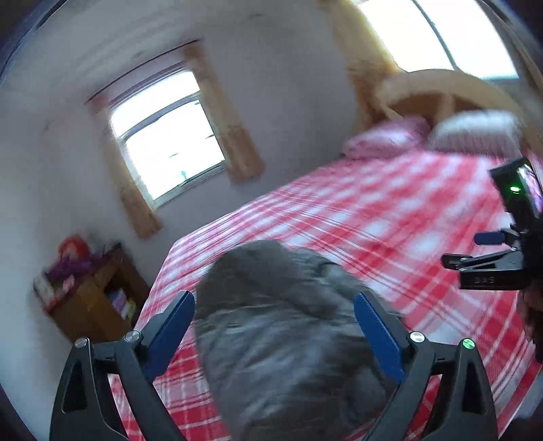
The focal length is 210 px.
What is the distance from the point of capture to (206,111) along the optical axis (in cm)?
189.7

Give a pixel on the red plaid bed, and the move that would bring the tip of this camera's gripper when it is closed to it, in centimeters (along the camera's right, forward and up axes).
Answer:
[390,217], offset (29.9, 34.1, 7.2)

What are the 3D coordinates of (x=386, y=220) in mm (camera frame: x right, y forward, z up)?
(284, 468, 29)

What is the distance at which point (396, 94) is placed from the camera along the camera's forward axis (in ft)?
3.554

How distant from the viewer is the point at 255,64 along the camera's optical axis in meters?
1.932

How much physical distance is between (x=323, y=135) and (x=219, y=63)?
1.605m

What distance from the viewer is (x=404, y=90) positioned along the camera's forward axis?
0.997m

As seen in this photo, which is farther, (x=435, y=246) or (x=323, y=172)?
(x=323, y=172)

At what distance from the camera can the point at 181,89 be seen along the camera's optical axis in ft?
6.097

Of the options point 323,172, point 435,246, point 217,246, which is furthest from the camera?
point 323,172

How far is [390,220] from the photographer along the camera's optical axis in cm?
46.1

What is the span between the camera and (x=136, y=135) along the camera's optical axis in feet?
6.034

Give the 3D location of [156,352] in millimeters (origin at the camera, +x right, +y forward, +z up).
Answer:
(-49, 67, -51)

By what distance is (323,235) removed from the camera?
21.82 inches

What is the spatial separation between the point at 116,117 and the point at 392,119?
2855 millimetres

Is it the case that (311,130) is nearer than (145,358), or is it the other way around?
(145,358)

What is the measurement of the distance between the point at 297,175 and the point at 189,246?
1690 millimetres

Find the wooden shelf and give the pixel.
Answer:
(92, 305)

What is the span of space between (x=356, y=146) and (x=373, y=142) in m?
0.160
